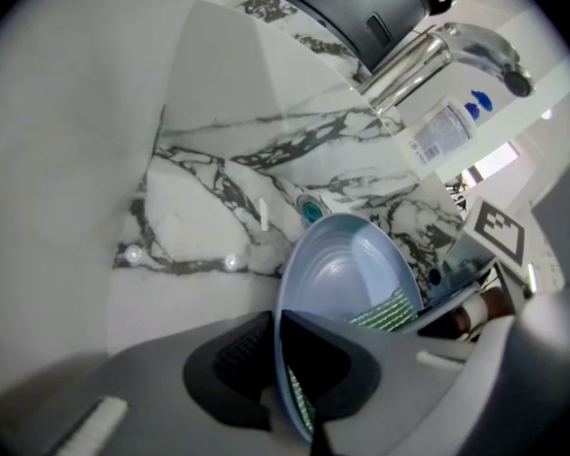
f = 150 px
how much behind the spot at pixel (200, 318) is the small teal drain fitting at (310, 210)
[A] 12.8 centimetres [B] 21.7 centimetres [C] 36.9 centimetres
A
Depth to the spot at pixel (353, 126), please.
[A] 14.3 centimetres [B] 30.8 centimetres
A
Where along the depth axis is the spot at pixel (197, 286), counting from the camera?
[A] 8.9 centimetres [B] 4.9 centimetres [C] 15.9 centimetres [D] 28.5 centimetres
A
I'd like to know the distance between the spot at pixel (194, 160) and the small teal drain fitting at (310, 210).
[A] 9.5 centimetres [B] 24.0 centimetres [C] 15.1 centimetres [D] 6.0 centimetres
C
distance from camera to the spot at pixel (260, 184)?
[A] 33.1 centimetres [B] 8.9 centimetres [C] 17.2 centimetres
C
